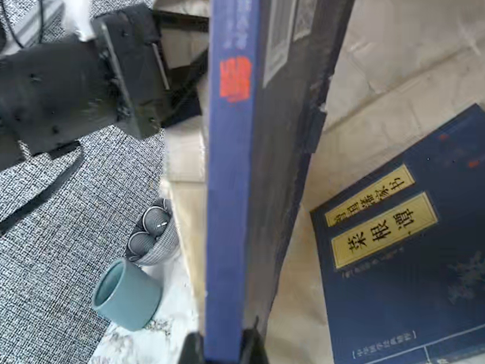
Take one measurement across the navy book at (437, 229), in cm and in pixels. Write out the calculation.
Physical span ≈ 16.1 cm
Edge pixels: (412, 146), (476, 354)
Span in the image = √((476 − 412)² + (354 − 146)²) = 218 px
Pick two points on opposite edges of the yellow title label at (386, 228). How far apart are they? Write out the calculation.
Physical span ≈ 8.9 cm
Edge pixels: (333, 255), (432, 206)
Span in the image = √((432 − 333)² + (255 − 206)²) = 110 px
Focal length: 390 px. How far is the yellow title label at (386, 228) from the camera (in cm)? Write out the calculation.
Distance from the camera = focal length × physical span ÷ span in the image = 390 × 8.9 ÷ 110 = 31.6 cm
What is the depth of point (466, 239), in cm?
26.5
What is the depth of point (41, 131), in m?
0.216
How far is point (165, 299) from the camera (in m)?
0.565
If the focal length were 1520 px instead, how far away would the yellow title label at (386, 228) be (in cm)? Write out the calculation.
Distance from the camera = focal length × physical span ÷ span in the image = 1520 × 8.9 ÷ 110 = 123.0 cm
